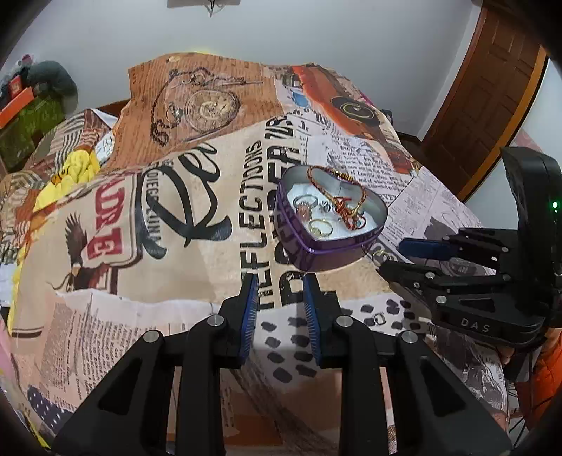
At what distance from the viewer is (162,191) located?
188 mm

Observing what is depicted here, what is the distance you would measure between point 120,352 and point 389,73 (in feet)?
6.31

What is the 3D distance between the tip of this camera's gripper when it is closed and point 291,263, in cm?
3.2

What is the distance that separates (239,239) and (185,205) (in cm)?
7.1

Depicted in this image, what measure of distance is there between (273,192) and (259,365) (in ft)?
0.52

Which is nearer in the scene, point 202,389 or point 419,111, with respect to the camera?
point 202,389

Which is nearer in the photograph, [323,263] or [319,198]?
[323,263]

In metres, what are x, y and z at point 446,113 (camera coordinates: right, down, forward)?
(1.521, -1.042, 1.345)

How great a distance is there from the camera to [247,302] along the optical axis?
9.4cm

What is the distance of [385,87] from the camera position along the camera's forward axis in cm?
132.3

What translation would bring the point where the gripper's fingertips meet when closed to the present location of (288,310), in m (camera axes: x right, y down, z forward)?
(0.005, 0.020, 0.002)

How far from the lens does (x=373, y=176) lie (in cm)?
26.4

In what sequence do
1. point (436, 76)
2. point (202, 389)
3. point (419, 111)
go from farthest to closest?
point (419, 111), point (436, 76), point (202, 389)

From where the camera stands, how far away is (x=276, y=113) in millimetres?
390

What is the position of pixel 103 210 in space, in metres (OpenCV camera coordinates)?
(-0.177, -0.015, 0.160)

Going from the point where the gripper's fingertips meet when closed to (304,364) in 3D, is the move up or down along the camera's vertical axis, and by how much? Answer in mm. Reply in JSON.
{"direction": "down", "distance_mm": 45}

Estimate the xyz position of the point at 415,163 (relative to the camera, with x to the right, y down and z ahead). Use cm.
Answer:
(23.8, -11.2, 32.2)

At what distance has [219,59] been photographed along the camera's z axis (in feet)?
1.69

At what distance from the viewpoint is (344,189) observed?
201 mm

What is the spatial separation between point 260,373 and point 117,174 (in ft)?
1.04

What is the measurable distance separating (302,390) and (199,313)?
0.08 meters

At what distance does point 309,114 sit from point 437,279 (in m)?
0.37

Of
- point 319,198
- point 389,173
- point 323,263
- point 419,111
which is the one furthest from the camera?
point 419,111

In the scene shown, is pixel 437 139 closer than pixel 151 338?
No

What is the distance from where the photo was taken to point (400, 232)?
206mm

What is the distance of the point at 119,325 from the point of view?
101 mm

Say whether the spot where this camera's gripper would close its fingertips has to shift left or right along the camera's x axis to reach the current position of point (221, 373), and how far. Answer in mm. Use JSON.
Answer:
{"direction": "left", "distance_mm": 34}
